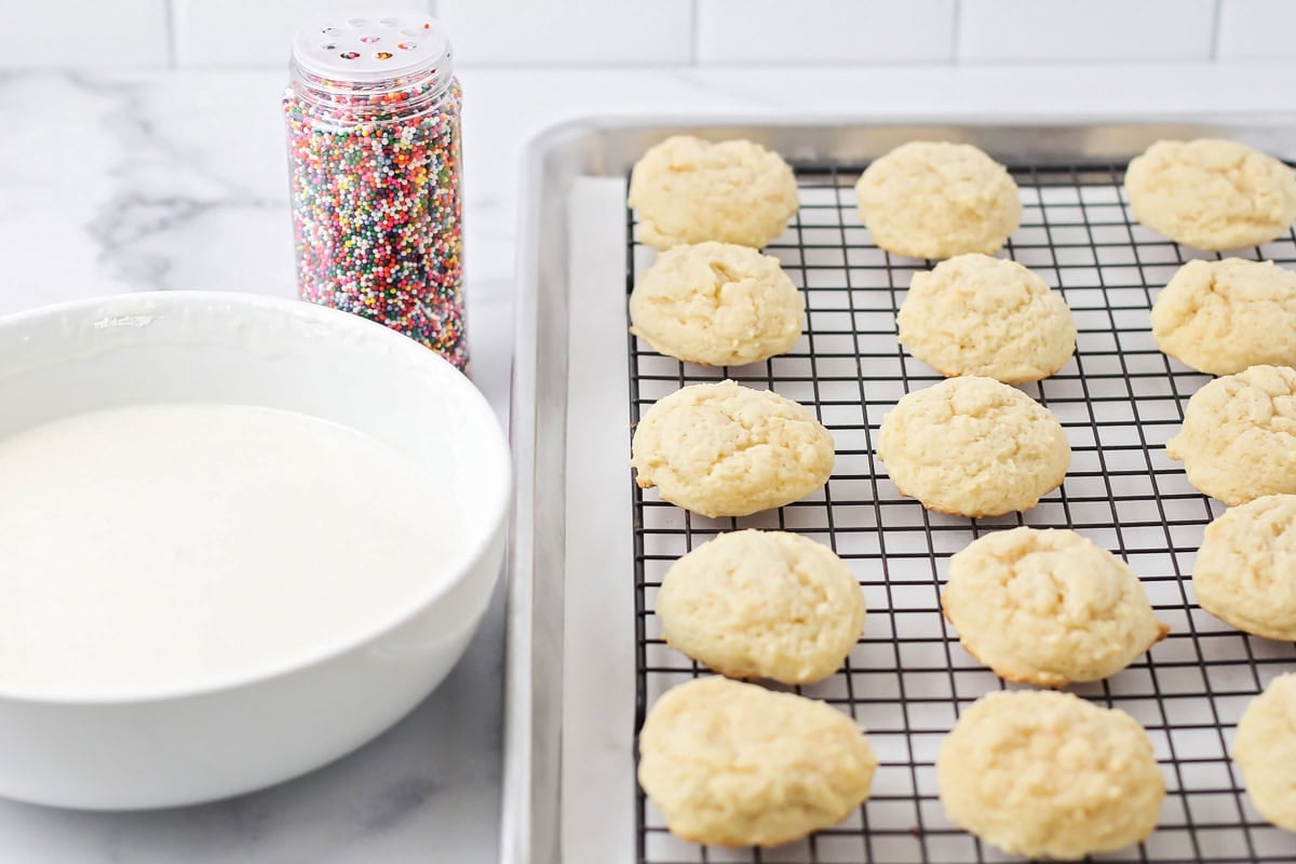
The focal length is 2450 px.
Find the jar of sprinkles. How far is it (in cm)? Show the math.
Location: (380, 175)
Edges: (356, 14), (401, 331)
Apparent size = √((401 − 356)² + (331 − 14)²) = 320 px
Real size ≈ 9.5 cm
Depth = focal length × real size / apparent size = 2450 × 9.5 / 320 = 72.7 cm
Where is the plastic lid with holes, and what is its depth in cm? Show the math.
Location: (370, 45)
Edges: (293, 51), (447, 40)
Apparent size = √((447 − 293)² + (51 − 40)²) = 154 px
Real size ≈ 4.5 cm
Depth = focal length × real size / apparent size = 2450 × 4.5 / 154 = 71.6 cm
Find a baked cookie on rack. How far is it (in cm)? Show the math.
Location: (751, 764)
Edges: (639, 753), (873, 777)
Apparent size = √((873 − 639)² + (777 − 753)²) = 235 px
Real size ≈ 5.9 cm
Depth = focal length × real size / apparent size = 2450 × 5.9 / 235 = 61.5 cm
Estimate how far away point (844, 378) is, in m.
0.775
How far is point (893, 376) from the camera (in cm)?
77.7
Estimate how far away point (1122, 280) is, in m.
0.826
